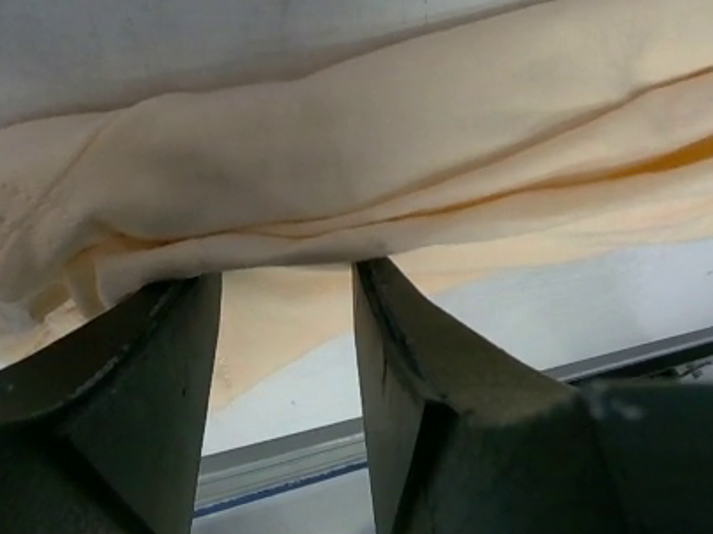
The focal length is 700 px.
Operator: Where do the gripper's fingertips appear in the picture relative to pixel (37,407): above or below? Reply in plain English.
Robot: The gripper's fingertips appear above pixel (37,407) in the picture.
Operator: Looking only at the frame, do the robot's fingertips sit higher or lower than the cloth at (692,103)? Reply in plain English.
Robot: The robot's fingertips are lower in the frame.
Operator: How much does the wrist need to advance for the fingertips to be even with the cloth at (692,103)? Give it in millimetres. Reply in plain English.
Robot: 25 mm along the approach axis.
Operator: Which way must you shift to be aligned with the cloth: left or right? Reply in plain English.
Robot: I'm going with right.
